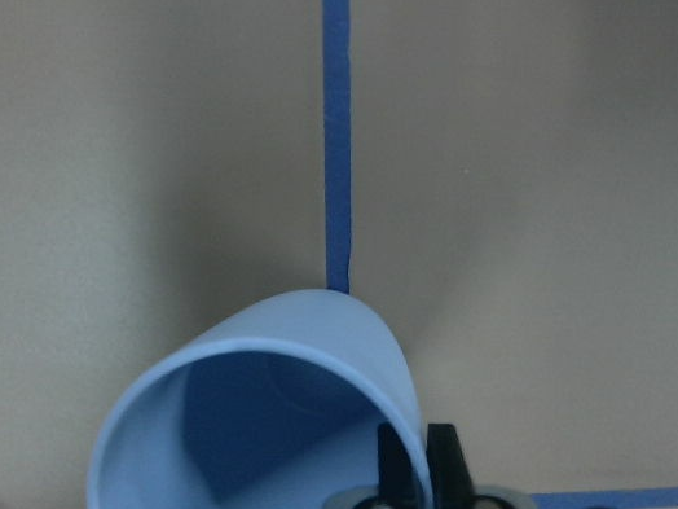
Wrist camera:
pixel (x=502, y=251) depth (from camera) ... 0.240 meters
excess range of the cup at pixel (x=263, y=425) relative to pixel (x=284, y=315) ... 0.035 meters
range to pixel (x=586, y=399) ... 0.254 meters
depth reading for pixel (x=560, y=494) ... 0.263 meters
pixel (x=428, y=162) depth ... 0.233 meters
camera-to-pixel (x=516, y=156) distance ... 0.233 meters
